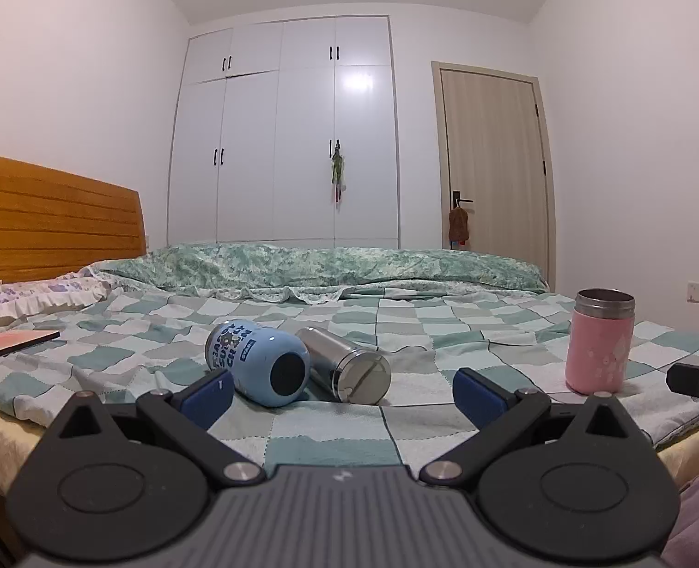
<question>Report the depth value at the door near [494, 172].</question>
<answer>about 220.2 centimeters</answer>
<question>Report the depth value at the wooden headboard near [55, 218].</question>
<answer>about 110.6 centimeters</answer>
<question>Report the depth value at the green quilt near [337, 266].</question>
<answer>about 117.5 centimeters</answer>
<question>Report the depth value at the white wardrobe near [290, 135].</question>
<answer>about 222.9 centimeters</answer>
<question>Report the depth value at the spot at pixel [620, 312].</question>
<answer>about 27.9 centimeters</answer>
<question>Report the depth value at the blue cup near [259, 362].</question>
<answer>about 31.4 centimeters</answer>
